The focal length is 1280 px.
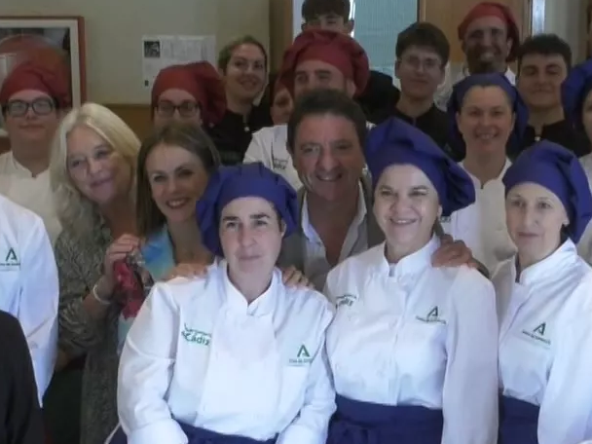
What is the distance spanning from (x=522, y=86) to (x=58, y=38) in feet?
11.0

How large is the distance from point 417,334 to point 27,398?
820 millimetres

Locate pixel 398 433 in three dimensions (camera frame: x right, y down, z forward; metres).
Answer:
(0.21, 0.44, 2.63)

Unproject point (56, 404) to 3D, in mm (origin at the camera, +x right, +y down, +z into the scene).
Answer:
(-630, 482, 3372)

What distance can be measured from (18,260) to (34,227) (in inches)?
3.7

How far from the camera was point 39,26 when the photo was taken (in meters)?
6.82

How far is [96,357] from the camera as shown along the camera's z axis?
3.15 m

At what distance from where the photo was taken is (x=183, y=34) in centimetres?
683

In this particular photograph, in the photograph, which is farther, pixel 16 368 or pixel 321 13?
pixel 321 13

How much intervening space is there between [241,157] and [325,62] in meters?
0.56

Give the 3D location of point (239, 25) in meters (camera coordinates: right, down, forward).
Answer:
(-0.30, -1.02, 6.82)

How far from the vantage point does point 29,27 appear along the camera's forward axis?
6837mm

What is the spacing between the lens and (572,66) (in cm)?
439

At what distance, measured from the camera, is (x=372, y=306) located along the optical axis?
266cm

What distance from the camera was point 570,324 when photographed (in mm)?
2478

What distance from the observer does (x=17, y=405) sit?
104 inches

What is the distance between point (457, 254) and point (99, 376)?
1.02 meters

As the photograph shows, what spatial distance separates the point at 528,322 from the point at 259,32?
4452 mm

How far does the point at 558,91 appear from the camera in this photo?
4.13 m
